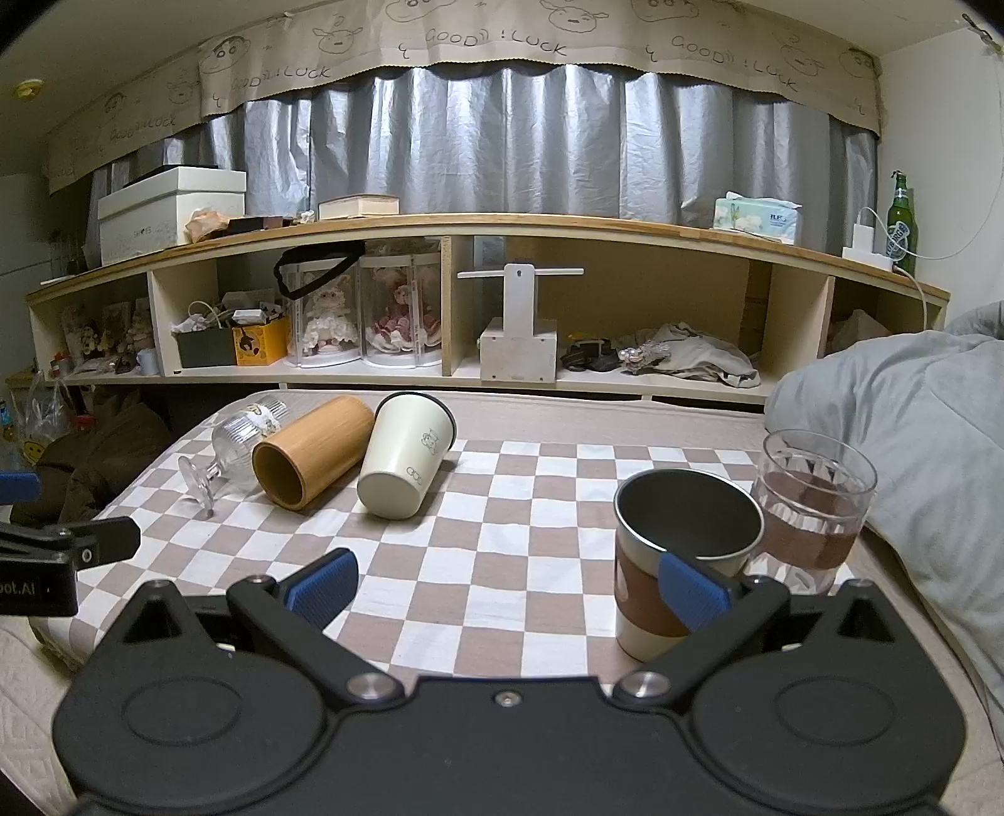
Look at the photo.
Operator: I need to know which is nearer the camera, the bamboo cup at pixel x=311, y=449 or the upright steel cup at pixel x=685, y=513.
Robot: the upright steel cup
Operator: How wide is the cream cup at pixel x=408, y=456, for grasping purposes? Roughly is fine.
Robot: approximately 3 inches
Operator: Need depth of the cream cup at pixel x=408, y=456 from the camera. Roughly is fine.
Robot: approximately 15 inches
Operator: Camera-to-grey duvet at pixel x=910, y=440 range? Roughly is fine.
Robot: approximately 16 inches
